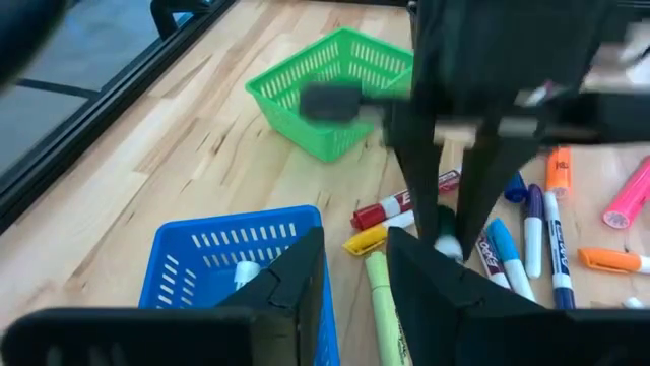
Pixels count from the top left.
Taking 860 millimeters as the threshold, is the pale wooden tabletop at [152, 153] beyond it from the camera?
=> No
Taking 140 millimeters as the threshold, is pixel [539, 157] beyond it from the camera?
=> Yes
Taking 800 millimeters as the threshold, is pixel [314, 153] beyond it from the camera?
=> No
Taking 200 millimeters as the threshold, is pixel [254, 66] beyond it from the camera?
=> Yes
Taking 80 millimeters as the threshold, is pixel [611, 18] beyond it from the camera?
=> Yes
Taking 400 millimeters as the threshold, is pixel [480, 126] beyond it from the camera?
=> No
